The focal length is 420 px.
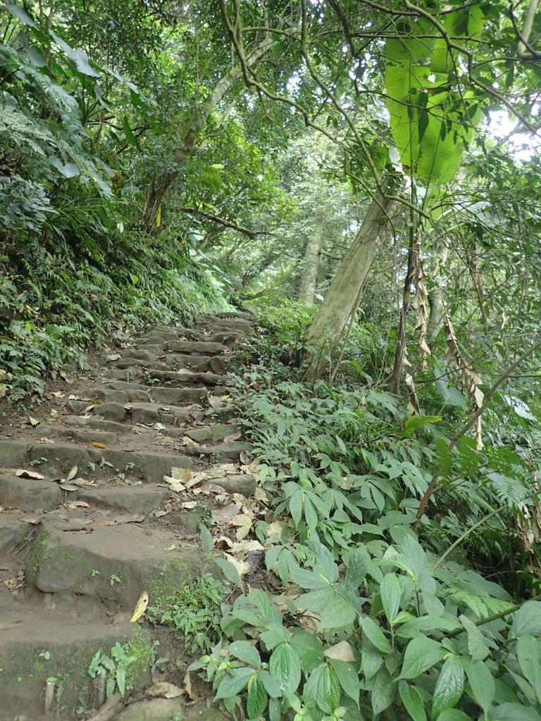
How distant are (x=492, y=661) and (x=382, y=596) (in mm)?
513

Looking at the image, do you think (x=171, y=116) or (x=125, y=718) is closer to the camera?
(x=125, y=718)

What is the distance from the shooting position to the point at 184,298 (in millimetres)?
7801

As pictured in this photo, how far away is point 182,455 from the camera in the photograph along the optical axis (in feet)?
10.6

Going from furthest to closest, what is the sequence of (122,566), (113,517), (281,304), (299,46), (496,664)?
(281,304)
(299,46)
(113,517)
(122,566)
(496,664)

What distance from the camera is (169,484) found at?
291cm

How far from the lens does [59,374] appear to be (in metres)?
4.26

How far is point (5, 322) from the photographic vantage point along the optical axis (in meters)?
3.84

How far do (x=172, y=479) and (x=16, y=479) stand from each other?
987 mm

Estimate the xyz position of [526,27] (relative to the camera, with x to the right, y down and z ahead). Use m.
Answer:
(1.31, -1.71, 2.13)

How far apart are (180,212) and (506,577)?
7898 mm

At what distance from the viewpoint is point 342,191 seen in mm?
10406

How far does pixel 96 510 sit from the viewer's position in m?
2.62

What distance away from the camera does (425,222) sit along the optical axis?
3756 mm

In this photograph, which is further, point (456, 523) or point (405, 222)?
point (405, 222)

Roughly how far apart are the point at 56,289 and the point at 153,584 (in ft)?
12.5

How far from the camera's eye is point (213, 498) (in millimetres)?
2775

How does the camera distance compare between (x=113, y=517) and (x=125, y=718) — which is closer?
(x=125, y=718)

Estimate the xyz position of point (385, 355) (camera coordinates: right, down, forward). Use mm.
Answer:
(1293, -59, 4664)

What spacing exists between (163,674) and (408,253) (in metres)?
3.57

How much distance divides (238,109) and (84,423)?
704cm

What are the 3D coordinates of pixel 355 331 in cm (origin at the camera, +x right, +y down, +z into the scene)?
(115, -39, 562)

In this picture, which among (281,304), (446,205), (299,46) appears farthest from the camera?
(281,304)
